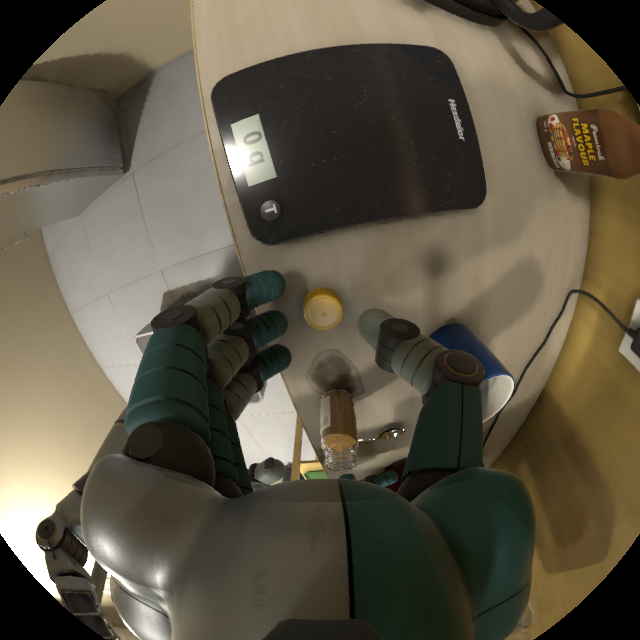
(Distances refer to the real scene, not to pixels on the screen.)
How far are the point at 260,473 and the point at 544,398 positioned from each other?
1.837 feet

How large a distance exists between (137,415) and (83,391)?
95.51 inches

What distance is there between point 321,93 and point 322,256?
0.147m

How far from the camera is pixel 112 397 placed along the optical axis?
5.059 feet

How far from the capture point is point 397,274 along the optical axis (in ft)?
0.700

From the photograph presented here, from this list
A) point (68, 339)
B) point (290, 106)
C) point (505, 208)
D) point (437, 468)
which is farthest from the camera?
point (68, 339)

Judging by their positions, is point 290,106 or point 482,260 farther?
point 482,260

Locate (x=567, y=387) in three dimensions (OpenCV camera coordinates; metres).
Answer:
(0.468, 0.128, 0.243)

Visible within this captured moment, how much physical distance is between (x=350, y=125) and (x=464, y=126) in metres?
0.104

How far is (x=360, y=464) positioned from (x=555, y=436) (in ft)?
1.428

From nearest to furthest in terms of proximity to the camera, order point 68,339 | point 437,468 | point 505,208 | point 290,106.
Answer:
1. point 437,468
2. point 290,106
3. point 505,208
4. point 68,339

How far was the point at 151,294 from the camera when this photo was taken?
1.136 m

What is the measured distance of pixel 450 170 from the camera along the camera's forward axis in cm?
14.6

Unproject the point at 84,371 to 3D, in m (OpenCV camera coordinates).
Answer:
(-2.121, 0.464, 1.276)

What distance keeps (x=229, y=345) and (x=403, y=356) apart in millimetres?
119

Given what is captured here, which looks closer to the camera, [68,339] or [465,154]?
[465,154]

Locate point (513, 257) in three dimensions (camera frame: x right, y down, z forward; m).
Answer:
(0.224, -0.072, 0.196)

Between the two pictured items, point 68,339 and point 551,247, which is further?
point 68,339

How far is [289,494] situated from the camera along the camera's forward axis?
0.037 meters

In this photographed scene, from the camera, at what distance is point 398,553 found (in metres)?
0.021

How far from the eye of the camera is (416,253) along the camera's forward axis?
20.2cm

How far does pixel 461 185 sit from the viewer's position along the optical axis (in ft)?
0.497

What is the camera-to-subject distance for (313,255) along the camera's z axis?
0.206 m
